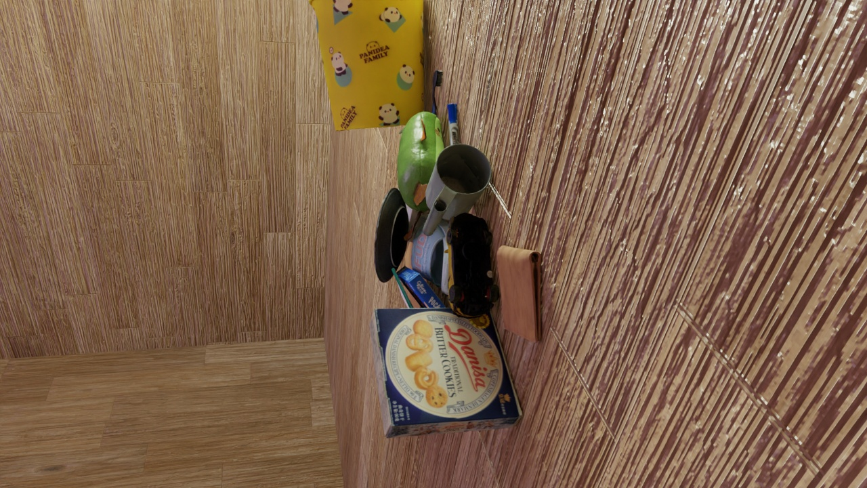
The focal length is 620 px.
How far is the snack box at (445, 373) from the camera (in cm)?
86.8
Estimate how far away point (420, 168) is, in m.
1.063
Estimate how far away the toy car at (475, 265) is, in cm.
91.3
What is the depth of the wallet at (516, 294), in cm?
80.3
